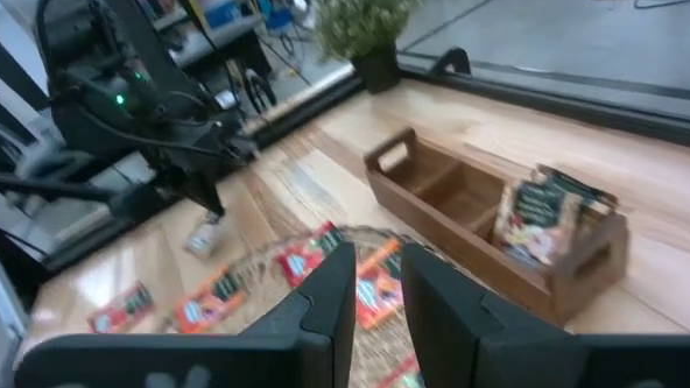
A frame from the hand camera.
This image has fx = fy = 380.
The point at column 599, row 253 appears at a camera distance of 25.4 cm.
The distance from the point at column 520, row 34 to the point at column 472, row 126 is 276.4 cm.
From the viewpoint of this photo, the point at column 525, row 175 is 40.5 cm away.
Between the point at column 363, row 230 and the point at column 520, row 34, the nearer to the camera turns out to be the point at column 363, row 230.
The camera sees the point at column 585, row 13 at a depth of 263.4 cm.
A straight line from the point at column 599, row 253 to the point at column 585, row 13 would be 311.1 cm long.
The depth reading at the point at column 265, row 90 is 148.4 cm.
